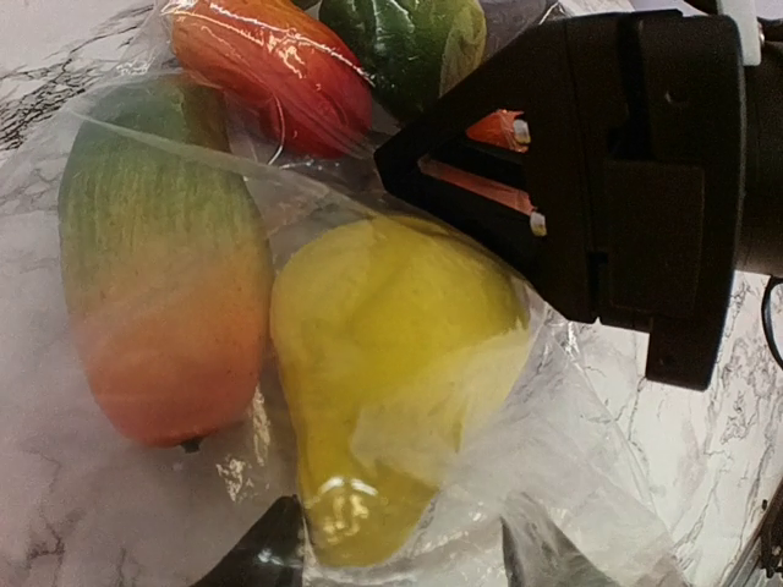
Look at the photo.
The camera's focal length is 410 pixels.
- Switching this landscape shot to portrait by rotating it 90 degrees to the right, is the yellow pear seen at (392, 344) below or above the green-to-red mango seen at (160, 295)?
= below
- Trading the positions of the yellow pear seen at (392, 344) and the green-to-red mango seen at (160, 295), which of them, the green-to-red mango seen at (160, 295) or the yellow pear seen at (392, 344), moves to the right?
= the green-to-red mango
